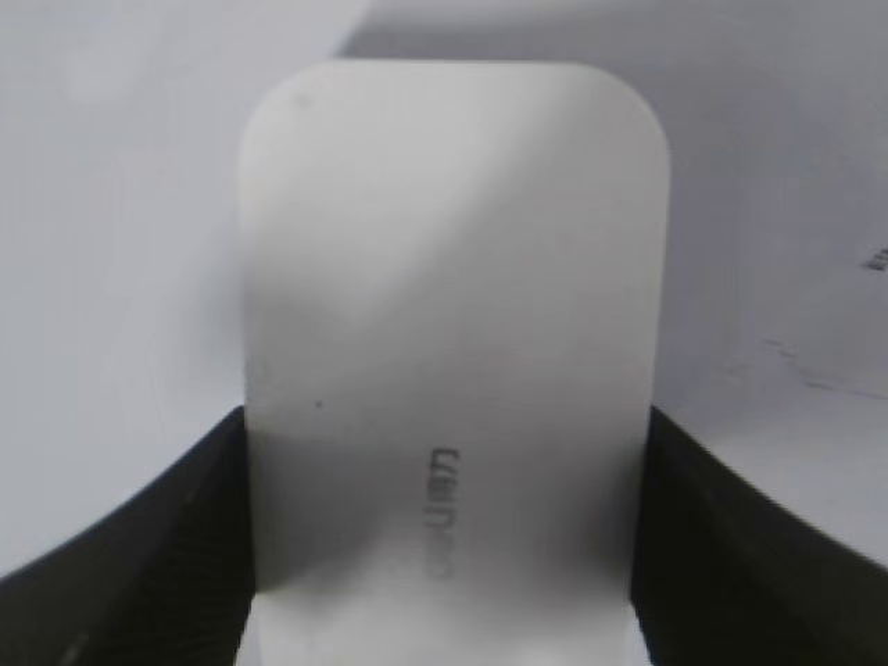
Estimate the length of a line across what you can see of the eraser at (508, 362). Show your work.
Real size ≈ 5.7 cm
Endpoints: (246, 362), (652, 362)
Size in pixels = 652 - 246 = 406 px
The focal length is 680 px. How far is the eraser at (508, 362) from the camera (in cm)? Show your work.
Distance = focal length · real size / size in pixels = 680 · 5.7 / 406 = 9.5 cm
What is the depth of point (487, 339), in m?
0.095
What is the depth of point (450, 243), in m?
0.092
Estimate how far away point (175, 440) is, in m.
0.156
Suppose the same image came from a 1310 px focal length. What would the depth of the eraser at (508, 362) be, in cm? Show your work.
Distance = focal length · real size / size in pixels = 1310 · 5.7 / 406 = 18.4 cm
